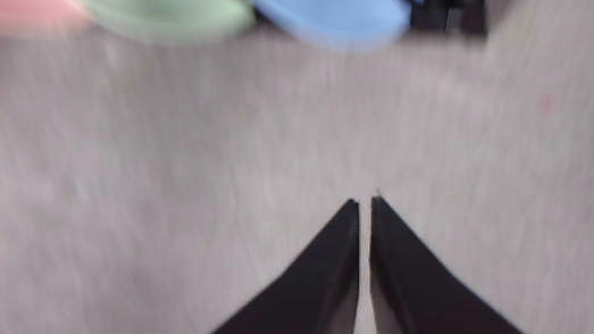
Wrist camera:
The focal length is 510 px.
Input: Estimate how much forward motion is left before the fingertips come level with the pink plate @ (30,8).
Output: 0.310 metres.
Input: How far to the left or right of where the gripper is pointing is the pink plate @ (30,8)?
Output: Left: 0.270 metres.
